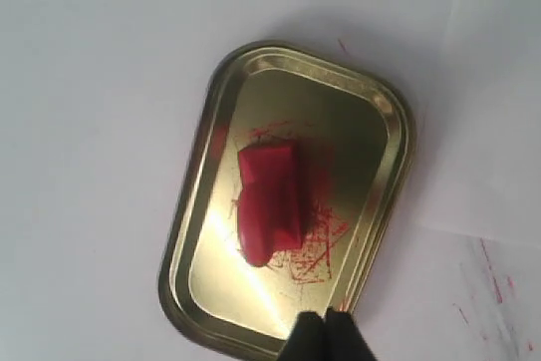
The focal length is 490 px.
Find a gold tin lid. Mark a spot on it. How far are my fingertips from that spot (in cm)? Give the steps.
Where the fingertips would meet: pixel (324, 348), depth ≈ 12.0 cm
Gold tin lid: pixel (273, 90), depth ≈ 19.9 cm
Forward = object depth − fingertip depth = 19.9 − 12.0 = 7.9 cm
Right of the fingertips ≈ -1.9 cm
Down from the fingertips ≈ -8.3 cm
Total distance = √(forward² + right² + down²) = √(7.9² + (-1.9)² + (-8.3)²) = 11.6 cm
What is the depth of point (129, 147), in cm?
21.1
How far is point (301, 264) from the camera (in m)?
0.218
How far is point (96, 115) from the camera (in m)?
0.209
